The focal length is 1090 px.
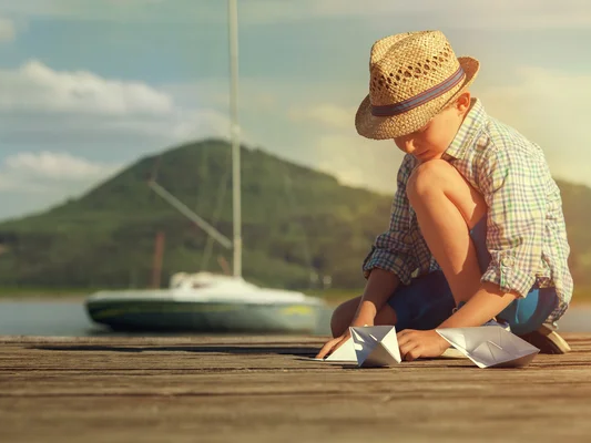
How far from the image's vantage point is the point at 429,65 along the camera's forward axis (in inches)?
117

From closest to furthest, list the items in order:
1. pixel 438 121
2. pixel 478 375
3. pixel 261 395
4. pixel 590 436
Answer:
1. pixel 590 436
2. pixel 261 395
3. pixel 478 375
4. pixel 438 121

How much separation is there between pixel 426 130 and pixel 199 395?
119 cm

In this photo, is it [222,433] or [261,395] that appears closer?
[222,433]

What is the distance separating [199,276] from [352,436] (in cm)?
2603

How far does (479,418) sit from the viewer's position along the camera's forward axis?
1806mm

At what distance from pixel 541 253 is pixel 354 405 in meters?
1.18

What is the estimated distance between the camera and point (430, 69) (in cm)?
296

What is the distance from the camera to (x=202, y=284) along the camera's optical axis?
2705 centimetres

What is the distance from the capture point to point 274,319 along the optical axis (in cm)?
2574

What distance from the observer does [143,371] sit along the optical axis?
104 inches

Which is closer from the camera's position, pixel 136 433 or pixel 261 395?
pixel 136 433

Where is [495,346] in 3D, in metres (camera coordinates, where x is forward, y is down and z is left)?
(2.73, 0.31, -0.50)

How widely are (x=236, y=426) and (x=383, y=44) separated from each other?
1.60 meters

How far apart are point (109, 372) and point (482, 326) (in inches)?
38.2

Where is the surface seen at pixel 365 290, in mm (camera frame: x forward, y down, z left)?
(3315, 210, -212)

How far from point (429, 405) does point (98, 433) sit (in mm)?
611

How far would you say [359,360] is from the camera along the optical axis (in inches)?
108

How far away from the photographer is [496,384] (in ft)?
7.53

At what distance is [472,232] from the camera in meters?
3.01

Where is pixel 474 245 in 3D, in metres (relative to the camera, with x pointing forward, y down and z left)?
(2.99, 0.07, -0.49)

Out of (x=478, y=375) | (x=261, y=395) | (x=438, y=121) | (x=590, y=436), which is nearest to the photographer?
(x=590, y=436)

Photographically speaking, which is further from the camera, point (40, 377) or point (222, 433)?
point (40, 377)
